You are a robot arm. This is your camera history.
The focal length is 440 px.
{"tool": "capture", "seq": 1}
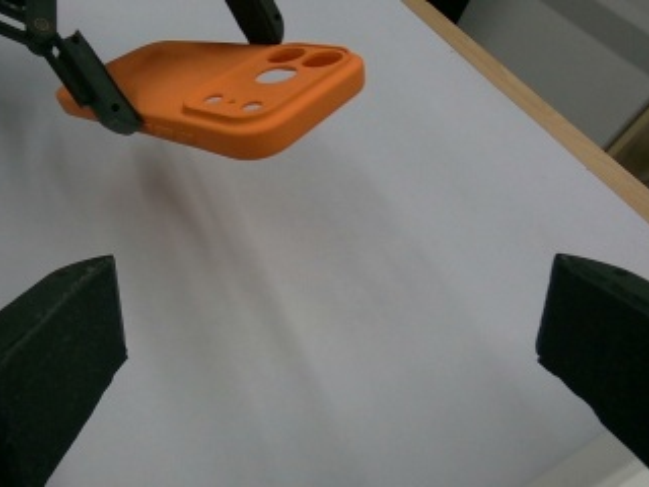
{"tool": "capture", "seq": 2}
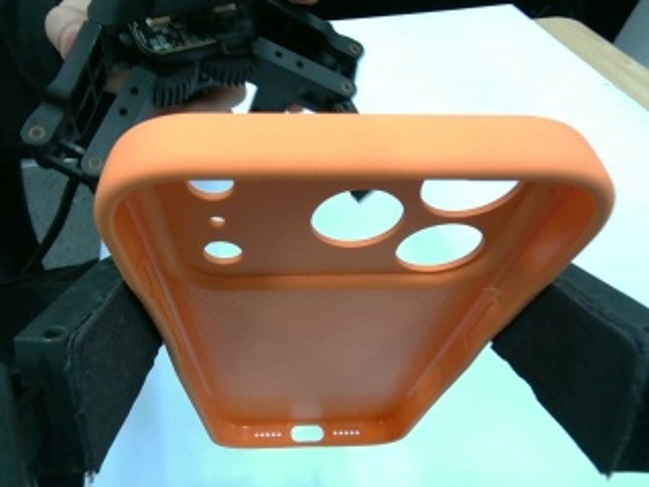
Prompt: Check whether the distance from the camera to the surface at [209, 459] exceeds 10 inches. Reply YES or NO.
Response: NO

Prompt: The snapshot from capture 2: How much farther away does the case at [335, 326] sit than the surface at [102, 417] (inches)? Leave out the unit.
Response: 1.1

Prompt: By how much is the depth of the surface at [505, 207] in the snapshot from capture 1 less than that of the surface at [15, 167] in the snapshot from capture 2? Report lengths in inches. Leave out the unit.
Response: 2.9

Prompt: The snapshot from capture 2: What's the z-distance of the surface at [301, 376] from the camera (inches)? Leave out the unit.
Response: 5.0

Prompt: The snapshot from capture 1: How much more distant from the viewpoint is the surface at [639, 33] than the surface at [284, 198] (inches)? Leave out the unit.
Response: 37.9

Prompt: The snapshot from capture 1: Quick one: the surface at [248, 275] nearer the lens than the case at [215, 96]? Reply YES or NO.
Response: NO

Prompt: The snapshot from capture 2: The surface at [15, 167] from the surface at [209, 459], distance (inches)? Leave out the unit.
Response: 15.4

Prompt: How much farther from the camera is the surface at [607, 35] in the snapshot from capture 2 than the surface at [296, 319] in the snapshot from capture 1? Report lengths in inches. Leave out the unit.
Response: 47.3

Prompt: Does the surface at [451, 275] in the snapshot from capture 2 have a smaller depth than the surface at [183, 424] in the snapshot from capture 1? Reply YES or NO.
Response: YES

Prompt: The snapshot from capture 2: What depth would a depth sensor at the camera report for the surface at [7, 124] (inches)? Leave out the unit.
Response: 10.1

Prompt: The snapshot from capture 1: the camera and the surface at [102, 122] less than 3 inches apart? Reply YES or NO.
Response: NO

